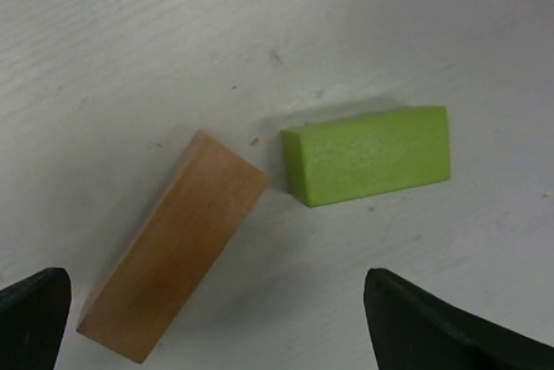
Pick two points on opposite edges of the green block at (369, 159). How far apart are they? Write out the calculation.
Physical span: about 2.6 cm
Edges: (361, 115), (376, 195)
Apparent span = sqrt((376 - 361)^2 + (195 - 115)^2) = 81 px
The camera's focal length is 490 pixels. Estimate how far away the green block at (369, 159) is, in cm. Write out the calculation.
Depth = focal length * physical span / apparent span = 490 * 2.6 / 81 = 15.7 cm
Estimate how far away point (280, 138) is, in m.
0.172
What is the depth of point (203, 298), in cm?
18.4
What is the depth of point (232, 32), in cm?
16.1
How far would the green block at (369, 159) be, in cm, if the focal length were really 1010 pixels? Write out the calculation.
Depth = focal length * physical span / apparent span = 1010 * 2.6 / 81 = 32.4 cm
